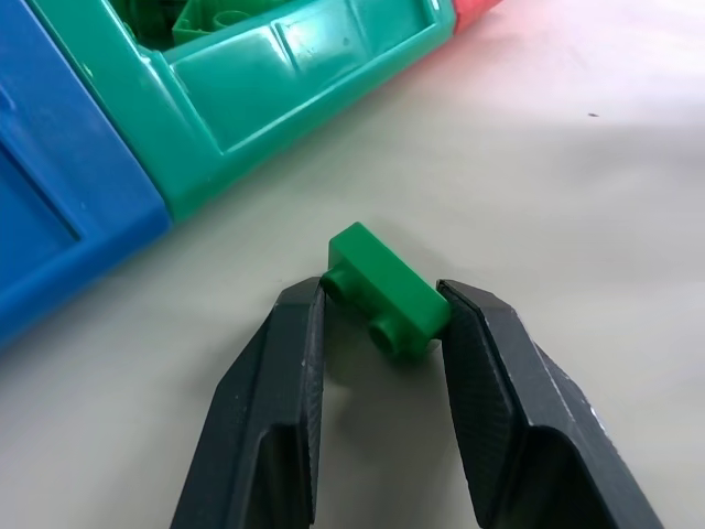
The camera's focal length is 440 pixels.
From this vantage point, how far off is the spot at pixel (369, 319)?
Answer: Looks like 9.7 centimetres.
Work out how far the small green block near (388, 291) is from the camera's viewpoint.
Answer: Roughly 8.7 centimetres from the viewpoint.
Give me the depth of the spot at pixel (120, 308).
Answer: Approximately 9.8 centimetres.
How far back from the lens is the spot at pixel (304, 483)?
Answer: 6.3 centimetres from the camera.
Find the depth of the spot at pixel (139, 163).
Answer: 7.9 centimetres.
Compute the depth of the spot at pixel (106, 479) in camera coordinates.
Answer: Approximately 8.1 centimetres.
